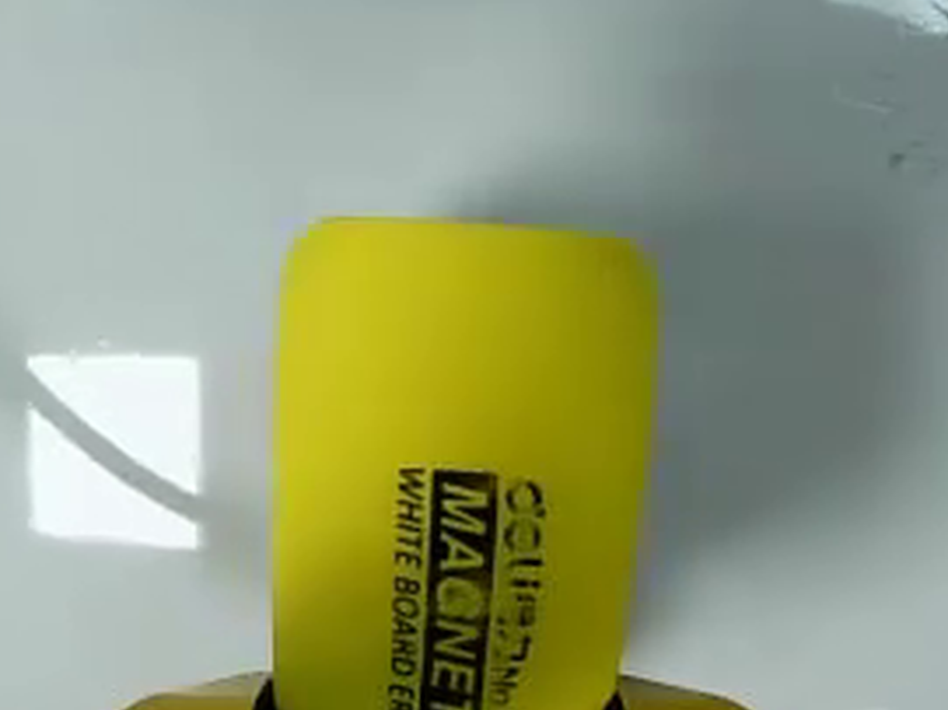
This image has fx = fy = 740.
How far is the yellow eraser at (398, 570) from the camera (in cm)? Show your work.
Actual size ≈ 4.4 cm
Endpoints: (274, 564), (626, 583)
Apparent size = √((626 − 274)² + (583 − 564)²) = 353 px
Depth = focal length × actual size ÷ apparent size = 740 × 4.4 ÷ 353 = 9.2 cm
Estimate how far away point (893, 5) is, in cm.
15.2
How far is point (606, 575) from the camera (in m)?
0.09
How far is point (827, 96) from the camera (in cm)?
15.4
